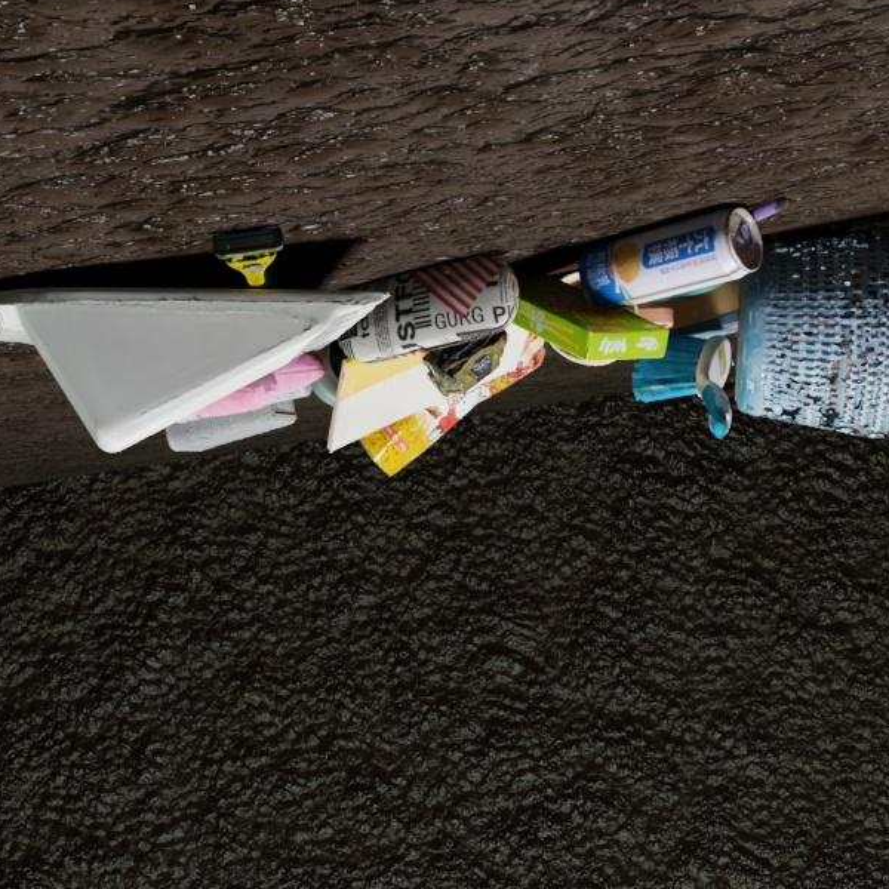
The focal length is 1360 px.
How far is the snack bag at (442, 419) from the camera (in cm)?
133.6
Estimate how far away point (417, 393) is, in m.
1.207
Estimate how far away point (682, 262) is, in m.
1.012
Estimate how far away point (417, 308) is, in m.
1.041
